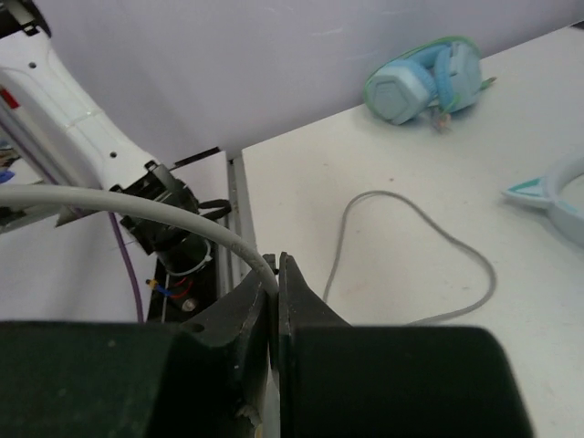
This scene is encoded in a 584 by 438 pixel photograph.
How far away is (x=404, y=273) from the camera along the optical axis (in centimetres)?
38.5

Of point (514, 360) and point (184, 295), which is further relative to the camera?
point (184, 295)

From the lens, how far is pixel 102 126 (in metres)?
0.38

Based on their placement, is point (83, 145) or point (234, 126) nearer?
point (83, 145)

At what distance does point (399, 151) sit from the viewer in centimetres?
54.6

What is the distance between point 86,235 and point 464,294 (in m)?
0.63

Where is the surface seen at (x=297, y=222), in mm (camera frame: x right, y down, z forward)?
(7, -3, 499)

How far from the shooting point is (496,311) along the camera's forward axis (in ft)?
1.06

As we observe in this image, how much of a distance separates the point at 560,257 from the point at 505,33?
1.797ft

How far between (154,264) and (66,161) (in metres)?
0.32

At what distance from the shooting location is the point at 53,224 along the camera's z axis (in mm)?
730

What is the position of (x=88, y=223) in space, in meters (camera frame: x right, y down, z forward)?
(-0.395, -0.002, 0.687)

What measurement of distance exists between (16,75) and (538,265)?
551 mm

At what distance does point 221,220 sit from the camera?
555 millimetres

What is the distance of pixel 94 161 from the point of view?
372 mm

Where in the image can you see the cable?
(182,217)

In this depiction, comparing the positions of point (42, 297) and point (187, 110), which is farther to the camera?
point (187, 110)

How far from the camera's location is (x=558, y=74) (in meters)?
0.56
